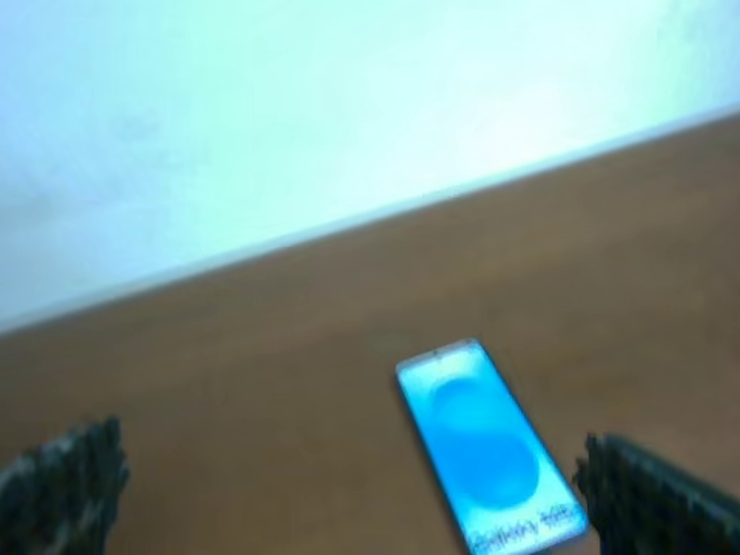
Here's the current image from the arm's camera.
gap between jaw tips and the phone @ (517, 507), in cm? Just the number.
26.5
